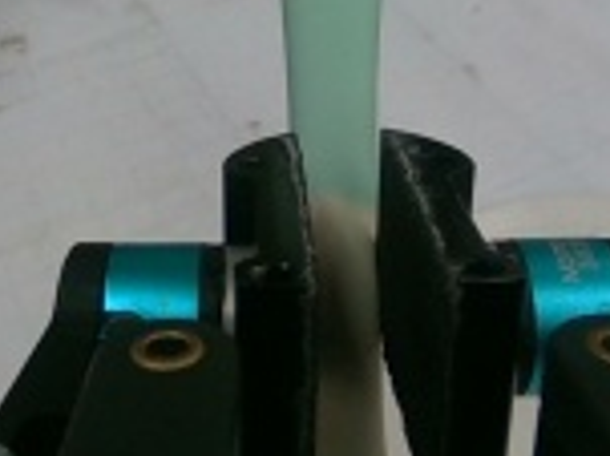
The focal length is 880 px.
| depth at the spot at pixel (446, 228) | 8.4 centimeters |
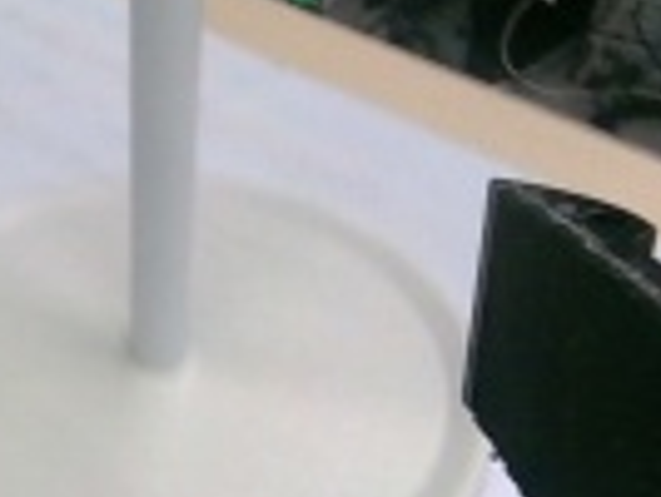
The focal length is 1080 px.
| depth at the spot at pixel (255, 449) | 32.6 centimeters |
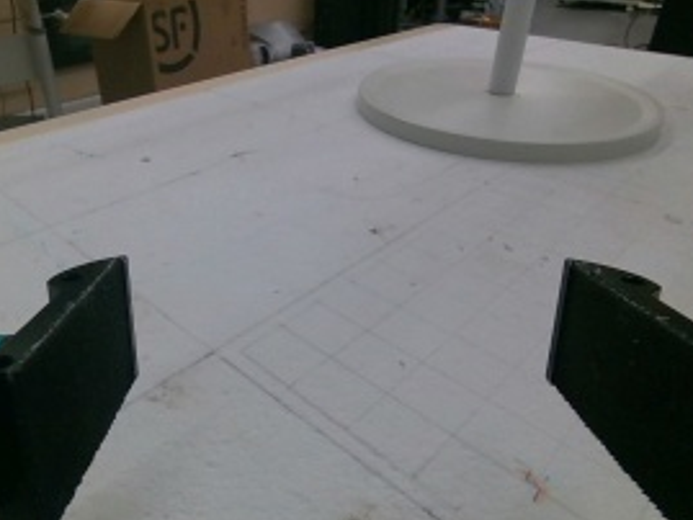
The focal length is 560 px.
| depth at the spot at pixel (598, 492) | 15.5 centimeters |
